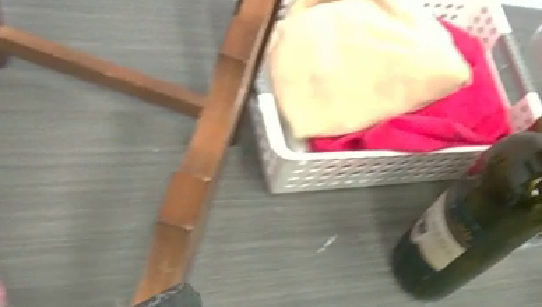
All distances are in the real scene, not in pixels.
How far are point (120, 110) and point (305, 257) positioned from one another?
213 millimetres

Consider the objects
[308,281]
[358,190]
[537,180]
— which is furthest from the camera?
[358,190]

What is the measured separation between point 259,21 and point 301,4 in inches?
11.17

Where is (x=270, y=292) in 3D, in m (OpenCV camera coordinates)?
(0.000, 0.122, 0.529)

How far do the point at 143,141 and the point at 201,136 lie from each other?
11.07 inches

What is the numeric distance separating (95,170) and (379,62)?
26.4 centimetres

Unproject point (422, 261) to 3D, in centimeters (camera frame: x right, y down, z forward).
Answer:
(13.2, 9.4, 50.8)

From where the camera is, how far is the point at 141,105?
23.55 inches

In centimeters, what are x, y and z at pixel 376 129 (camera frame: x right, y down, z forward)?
(9.2, -2.1, 52.4)

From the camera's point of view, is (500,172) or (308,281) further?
(308,281)

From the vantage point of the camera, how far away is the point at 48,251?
0.51 metres

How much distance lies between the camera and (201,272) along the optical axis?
0.53m

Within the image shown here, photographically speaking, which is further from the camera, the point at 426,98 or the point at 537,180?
the point at 426,98

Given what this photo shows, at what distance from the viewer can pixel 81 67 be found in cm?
56.3

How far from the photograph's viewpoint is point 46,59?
565 millimetres

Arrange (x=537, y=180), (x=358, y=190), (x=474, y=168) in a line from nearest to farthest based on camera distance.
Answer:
1. (x=537, y=180)
2. (x=474, y=168)
3. (x=358, y=190)

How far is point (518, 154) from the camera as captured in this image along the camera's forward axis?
40.0 centimetres

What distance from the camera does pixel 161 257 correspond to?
26.7cm

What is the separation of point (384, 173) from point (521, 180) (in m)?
0.19

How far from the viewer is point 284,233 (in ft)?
1.84

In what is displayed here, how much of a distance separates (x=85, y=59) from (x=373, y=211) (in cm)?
28.9

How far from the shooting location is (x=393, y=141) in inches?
20.56
